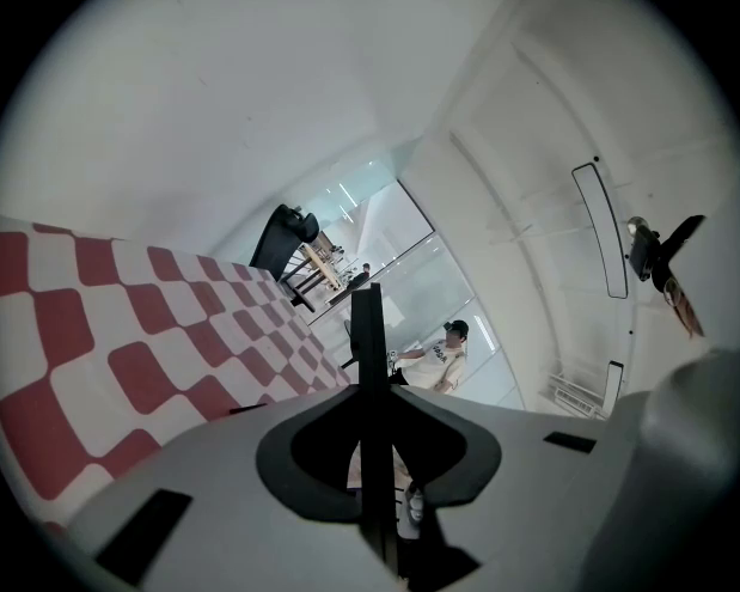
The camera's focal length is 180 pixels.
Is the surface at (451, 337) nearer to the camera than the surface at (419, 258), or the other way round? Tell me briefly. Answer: The surface at (451, 337) is nearer the lens.
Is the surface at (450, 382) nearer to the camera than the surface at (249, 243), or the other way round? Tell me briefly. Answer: The surface at (249, 243) is nearer the lens.
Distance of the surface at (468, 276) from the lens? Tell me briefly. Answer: That's 2.38 meters.
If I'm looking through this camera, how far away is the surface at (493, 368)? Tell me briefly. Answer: The camera is 2.59 meters from the surface at (493, 368).
